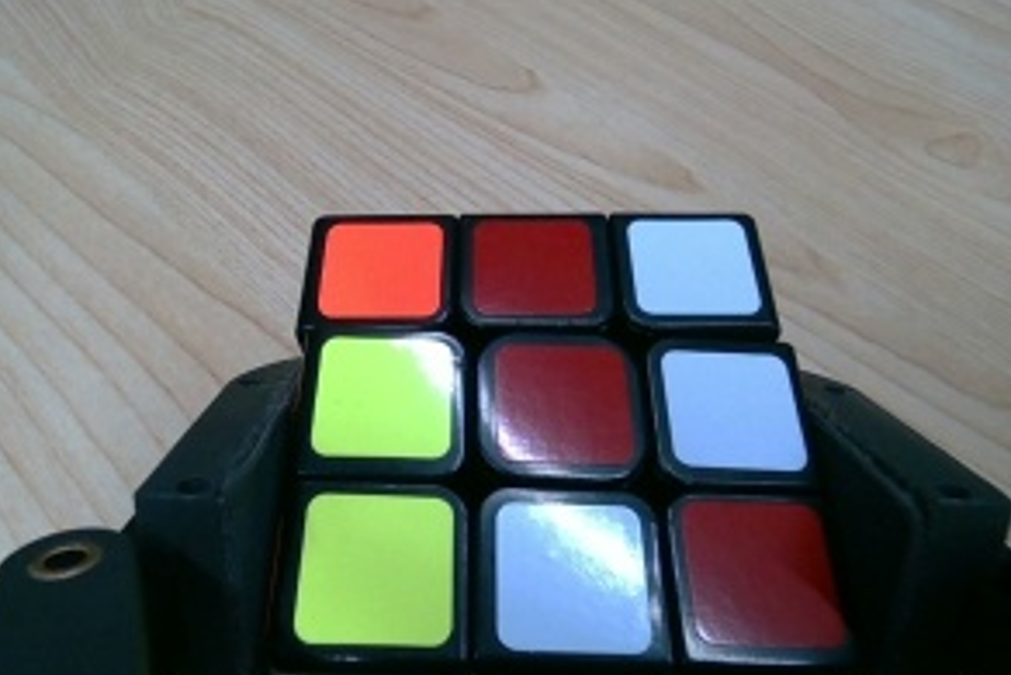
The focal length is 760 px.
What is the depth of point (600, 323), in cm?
9.2
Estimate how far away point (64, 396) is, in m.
0.15
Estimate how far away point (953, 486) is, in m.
0.07
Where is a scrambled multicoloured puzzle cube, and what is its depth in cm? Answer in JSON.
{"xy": [559, 572], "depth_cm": 7.6}
